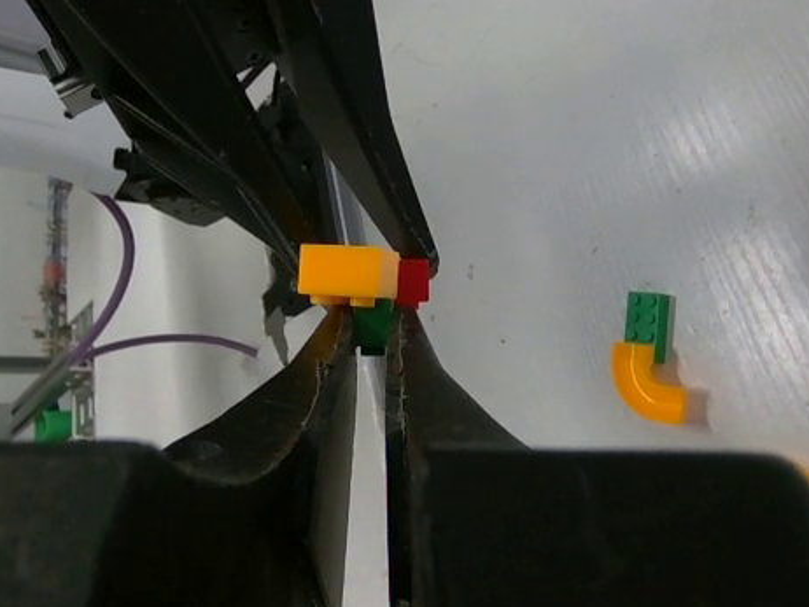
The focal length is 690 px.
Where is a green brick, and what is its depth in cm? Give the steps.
Location: (648, 308)
Edge pixels: (626, 326), (671, 328)
Apparent size = sqrt((671 - 626)^2 + (328 - 326)^2) = 45 px
Actual size ≈ 2.0 cm
Depth = focal length * actual size / apparent size = 690 * 2.0 / 45 = 30.7 cm
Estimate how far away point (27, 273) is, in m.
2.221
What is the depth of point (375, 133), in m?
0.149
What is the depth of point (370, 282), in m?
0.128
